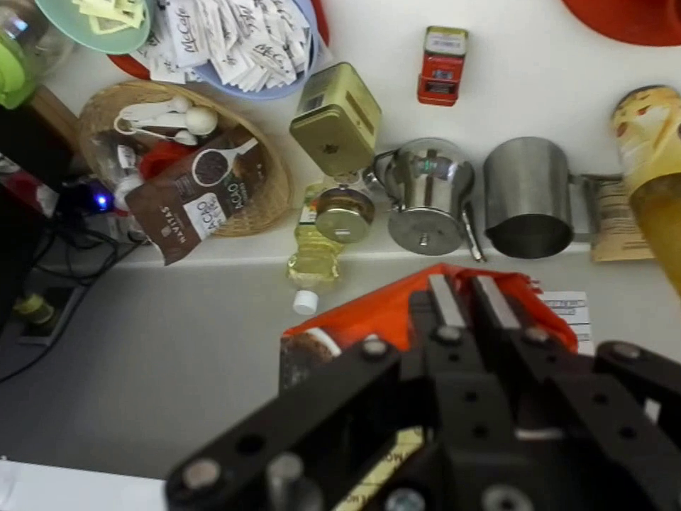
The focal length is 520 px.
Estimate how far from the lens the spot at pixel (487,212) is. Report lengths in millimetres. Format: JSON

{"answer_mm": 626}

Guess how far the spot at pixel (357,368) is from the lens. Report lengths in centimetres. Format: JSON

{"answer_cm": 11.3}

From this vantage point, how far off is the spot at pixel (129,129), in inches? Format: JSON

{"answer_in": 27.4}

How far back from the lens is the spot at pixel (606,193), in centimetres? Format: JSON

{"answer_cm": 61.7}

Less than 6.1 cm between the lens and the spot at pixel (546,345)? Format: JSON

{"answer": false}

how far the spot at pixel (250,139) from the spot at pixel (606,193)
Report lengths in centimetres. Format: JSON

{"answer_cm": 45.2}

